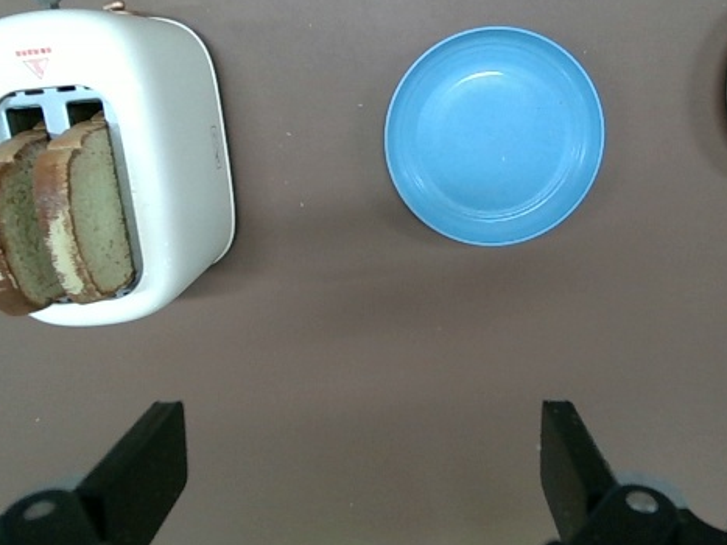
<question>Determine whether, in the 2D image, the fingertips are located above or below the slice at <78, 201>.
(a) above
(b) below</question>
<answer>(b) below</answer>
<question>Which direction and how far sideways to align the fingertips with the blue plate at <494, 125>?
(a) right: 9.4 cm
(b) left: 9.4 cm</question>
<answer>(a) right: 9.4 cm</answer>
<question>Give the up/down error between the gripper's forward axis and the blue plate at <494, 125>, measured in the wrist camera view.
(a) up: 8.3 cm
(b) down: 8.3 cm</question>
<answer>(a) up: 8.3 cm</answer>
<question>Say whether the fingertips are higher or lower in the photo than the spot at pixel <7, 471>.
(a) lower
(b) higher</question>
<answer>(b) higher</answer>
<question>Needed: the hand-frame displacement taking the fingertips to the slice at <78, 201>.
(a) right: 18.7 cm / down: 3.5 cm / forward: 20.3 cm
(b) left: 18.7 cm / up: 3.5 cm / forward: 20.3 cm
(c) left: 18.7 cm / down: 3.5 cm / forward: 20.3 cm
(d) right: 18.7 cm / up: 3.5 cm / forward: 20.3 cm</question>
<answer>(b) left: 18.7 cm / up: 3.5 cm / forward: 20.3 cm</answer>
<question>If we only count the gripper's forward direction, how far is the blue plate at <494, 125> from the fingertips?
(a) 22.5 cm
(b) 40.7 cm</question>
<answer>(b) 40.7 cm</answer>
